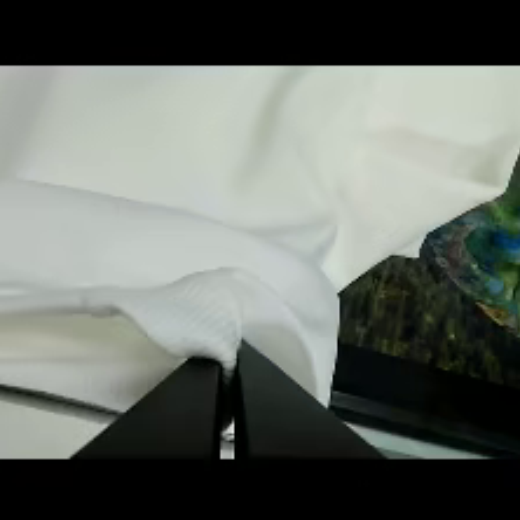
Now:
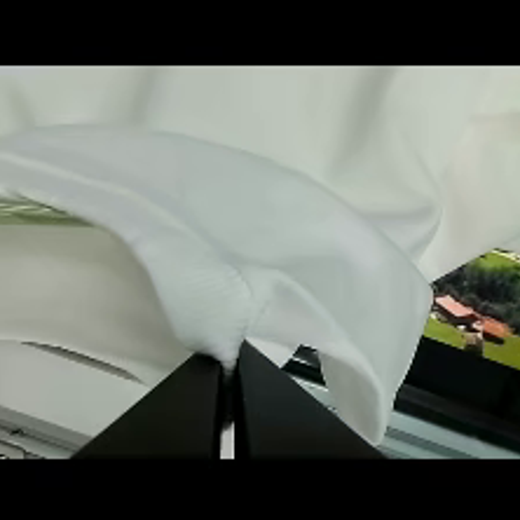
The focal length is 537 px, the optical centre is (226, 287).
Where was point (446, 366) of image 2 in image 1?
[365, 369]
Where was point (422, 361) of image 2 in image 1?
[343, 366]
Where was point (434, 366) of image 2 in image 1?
[354, 370]
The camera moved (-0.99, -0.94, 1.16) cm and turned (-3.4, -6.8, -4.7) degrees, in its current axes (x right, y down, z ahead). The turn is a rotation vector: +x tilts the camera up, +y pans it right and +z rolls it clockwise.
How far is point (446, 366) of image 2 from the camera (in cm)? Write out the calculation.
Same point in image 1: (365, 369)
Lens distortion: small
Corrected for the turn = (365, 369) rotated by (3.4, 6.8, 4.7) degrees = (428, 353)
Disparity in x = 428 - 446 = -18 px
Pixels from centre = 428 - 226 = 202 px
Depth = (focal length × move right - pixels from centre × move ahead) / disparity = (537 × (-0.99) - 202 × 1.16) / (-18) = (-531.63 - 234.32) / (-18) = -765.95 / (-18) = 42.6 cm
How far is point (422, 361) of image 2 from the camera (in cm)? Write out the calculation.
Same point in image 1: (343, 366)
Lens distortion: small
Corrected for the turn = (343, 366) rotated by (3.4, 6.8, 4.7) degrees = (405, 348)
Disparity in x = 405 - 422 = -17 px
Pixels from centre = 405 - 226 = 179 px
Depth = (focal length × move right - pixels from centre × move ahead) / disparity = (537 × (-0.99) - 179 × 1.16) / (-17) = (-531.63 - 207.64) / (-17) = -739.27 / (-17) = 43.5 cm
